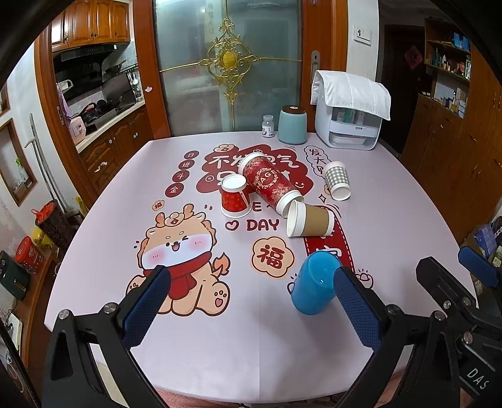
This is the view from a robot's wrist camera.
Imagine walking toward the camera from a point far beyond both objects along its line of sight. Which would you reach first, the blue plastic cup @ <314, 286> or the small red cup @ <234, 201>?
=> The small red cup.
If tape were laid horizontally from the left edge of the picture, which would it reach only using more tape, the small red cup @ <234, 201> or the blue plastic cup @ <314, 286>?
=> The blue plastic cup.
